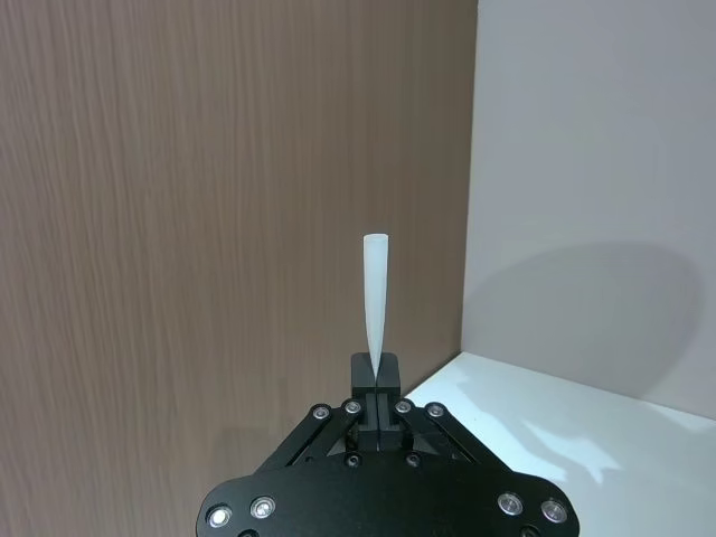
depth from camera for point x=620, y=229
~63.3 cm.
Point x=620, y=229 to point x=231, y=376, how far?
~56.9 cm.
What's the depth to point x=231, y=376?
~40.7 cm.
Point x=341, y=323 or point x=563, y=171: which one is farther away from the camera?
Point x=563, y=171.
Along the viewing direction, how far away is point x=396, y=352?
~64.9 cm.
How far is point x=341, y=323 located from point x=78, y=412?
~28.9 cm.
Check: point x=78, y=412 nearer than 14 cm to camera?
No.
